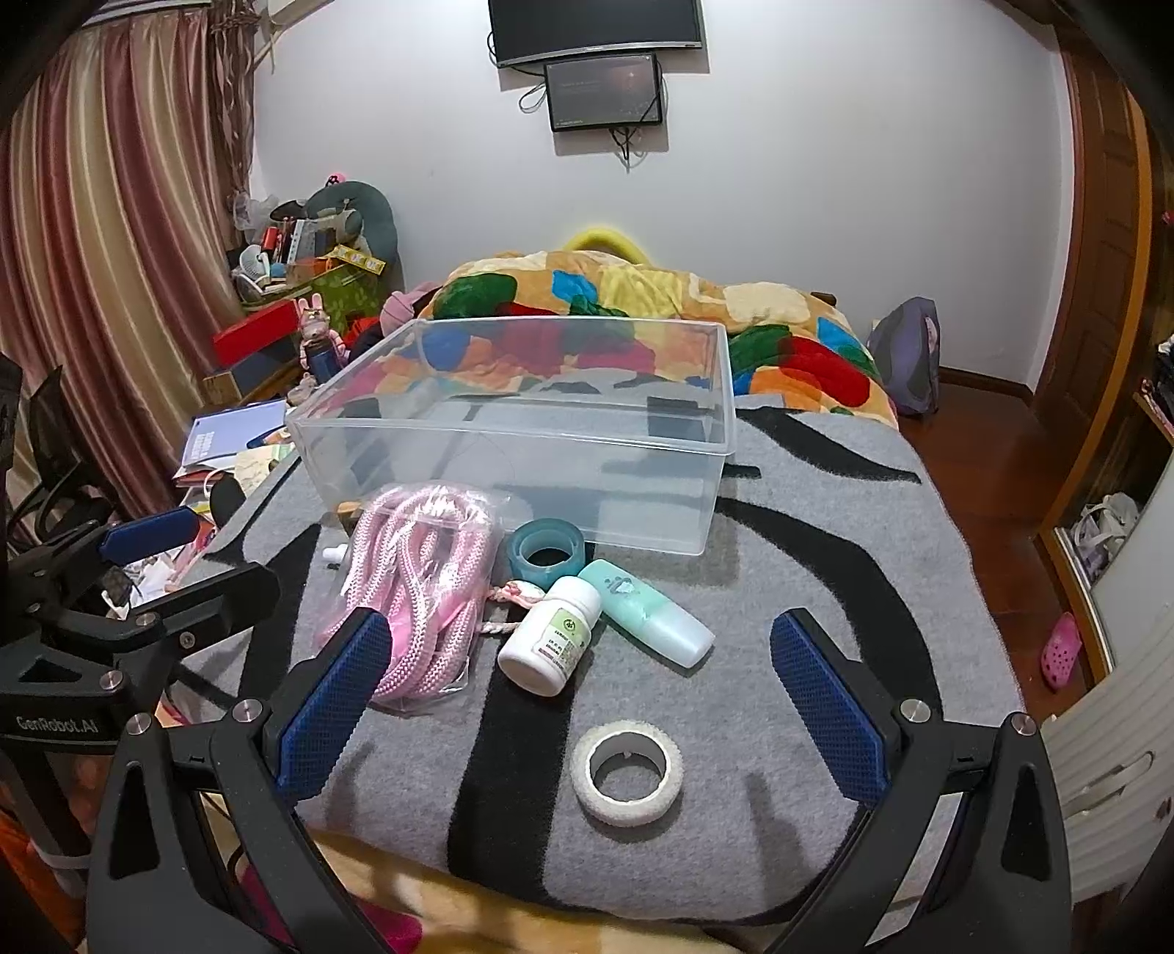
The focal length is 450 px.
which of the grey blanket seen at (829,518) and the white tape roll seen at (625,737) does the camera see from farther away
the grey blanket
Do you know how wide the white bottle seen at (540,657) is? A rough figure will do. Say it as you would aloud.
one inch
